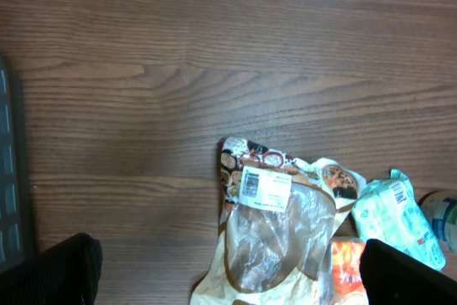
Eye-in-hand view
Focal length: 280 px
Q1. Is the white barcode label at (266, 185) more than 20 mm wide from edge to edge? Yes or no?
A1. Yes.

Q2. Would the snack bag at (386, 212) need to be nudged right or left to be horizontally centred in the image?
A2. Left.

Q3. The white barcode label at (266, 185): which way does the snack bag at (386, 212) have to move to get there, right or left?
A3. Left.

